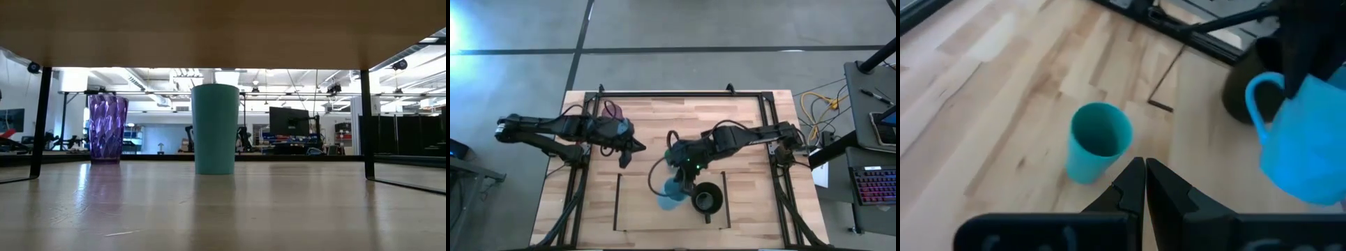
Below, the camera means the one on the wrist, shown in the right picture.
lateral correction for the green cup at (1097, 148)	Left
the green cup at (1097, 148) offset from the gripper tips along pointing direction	234 mm
